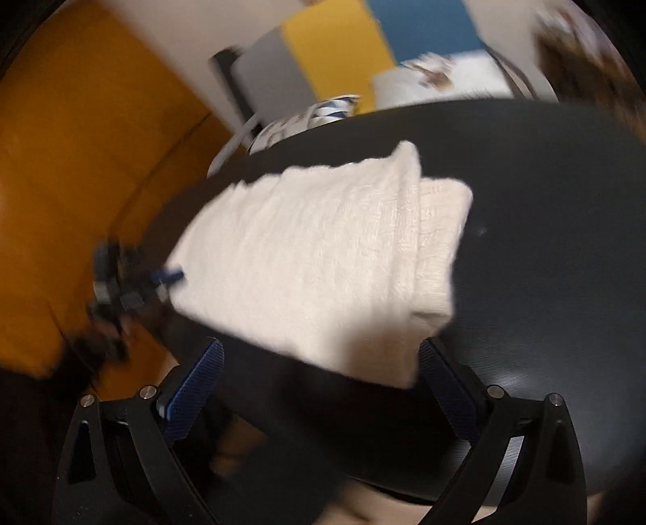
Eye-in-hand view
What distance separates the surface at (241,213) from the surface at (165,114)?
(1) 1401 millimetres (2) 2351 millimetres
1
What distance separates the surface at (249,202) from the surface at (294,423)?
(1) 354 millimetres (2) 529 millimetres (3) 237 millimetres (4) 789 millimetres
1
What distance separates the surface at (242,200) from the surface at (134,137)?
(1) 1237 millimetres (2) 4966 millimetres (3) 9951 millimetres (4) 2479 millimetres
1
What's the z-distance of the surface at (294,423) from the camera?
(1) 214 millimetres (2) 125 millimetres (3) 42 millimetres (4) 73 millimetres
1
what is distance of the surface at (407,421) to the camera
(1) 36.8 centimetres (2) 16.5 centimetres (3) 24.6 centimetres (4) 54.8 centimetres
2
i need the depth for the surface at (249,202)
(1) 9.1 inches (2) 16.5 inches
2
